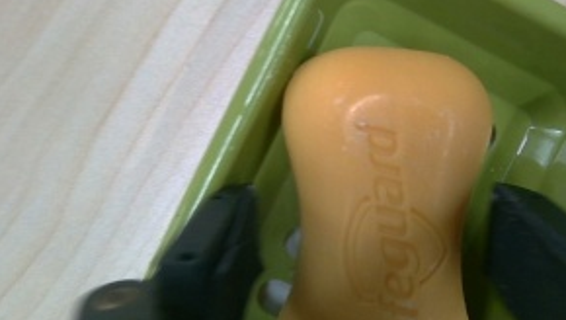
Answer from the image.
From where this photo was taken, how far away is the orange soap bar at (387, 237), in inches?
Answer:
3.0 in
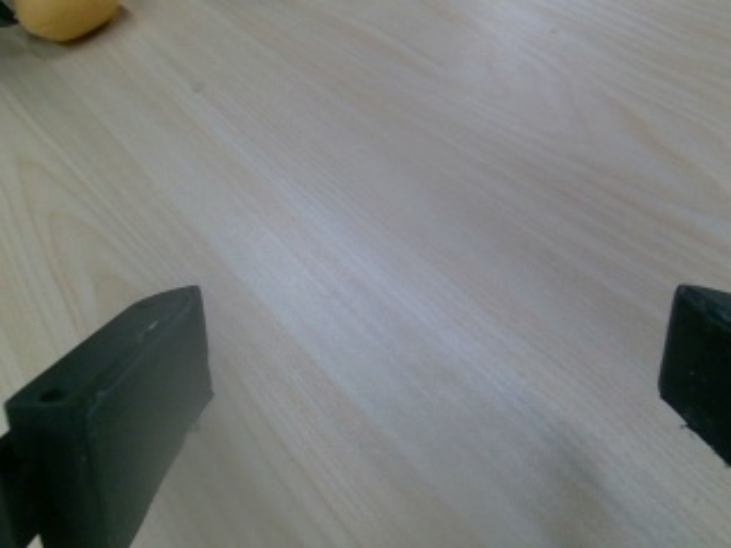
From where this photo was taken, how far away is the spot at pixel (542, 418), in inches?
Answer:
5.4 in
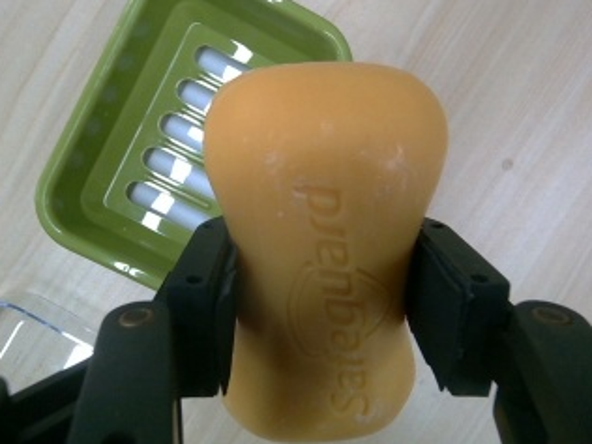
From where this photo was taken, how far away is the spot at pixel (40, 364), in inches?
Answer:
7.5 in
